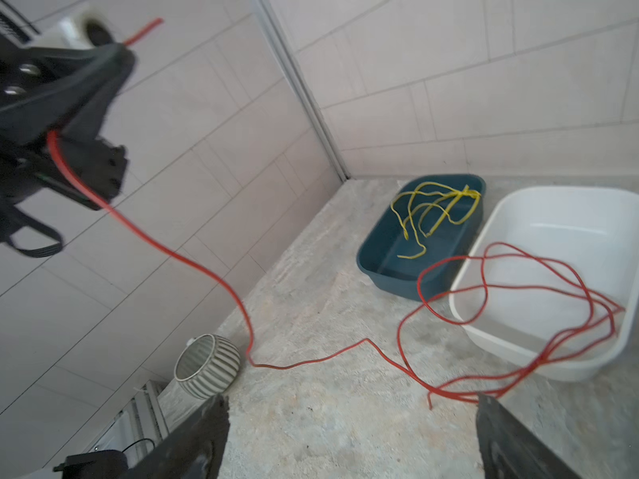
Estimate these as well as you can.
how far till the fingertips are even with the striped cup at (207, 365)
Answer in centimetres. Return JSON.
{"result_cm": 26.9}
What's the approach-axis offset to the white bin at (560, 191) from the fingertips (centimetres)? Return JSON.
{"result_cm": 31.0}
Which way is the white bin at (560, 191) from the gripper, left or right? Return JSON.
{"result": "right"}
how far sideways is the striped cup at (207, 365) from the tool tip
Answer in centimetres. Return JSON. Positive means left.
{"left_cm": 23.4}
